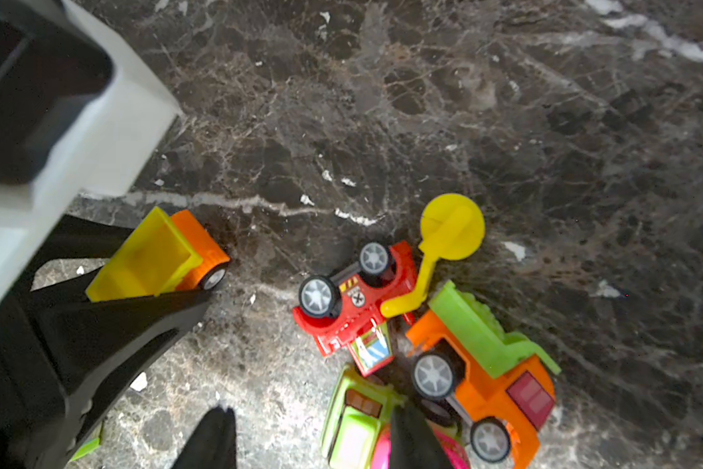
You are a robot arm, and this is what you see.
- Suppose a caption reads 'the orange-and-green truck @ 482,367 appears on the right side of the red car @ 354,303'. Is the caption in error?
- no
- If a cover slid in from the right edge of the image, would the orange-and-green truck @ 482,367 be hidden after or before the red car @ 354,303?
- before
